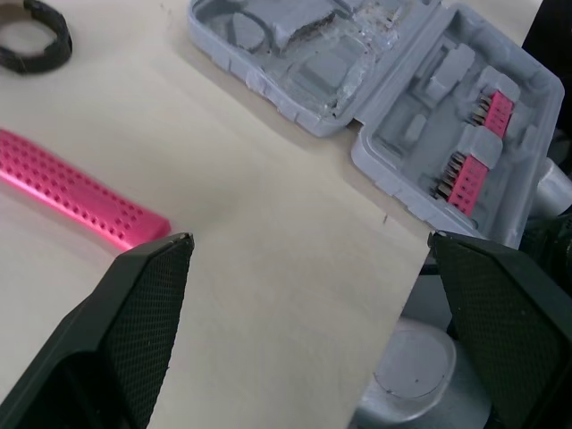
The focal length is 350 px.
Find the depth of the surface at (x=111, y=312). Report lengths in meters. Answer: 0.061
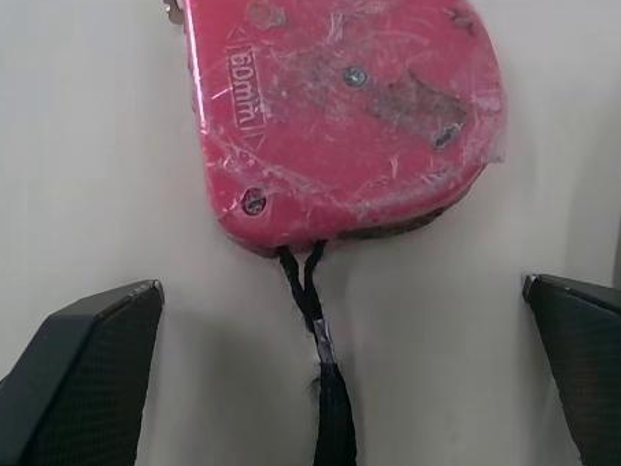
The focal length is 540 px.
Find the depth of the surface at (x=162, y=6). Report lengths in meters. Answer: 0.129
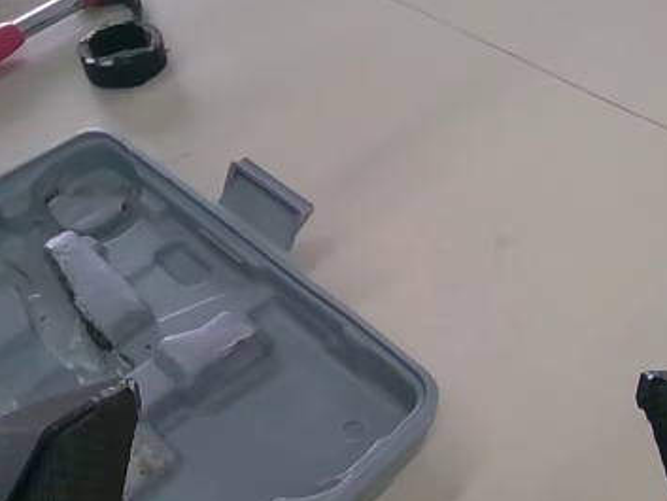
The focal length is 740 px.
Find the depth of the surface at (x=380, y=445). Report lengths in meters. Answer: 0.213
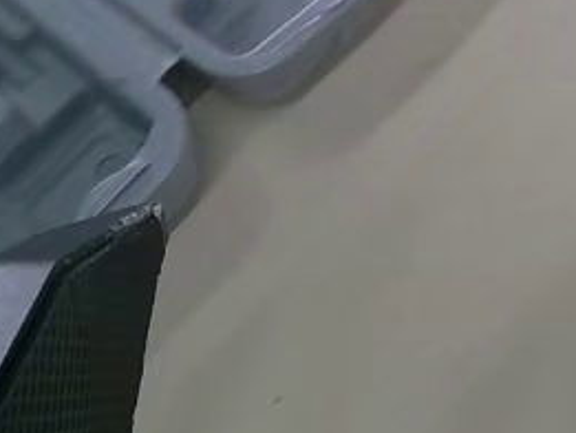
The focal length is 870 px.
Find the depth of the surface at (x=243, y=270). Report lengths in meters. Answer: 0.188
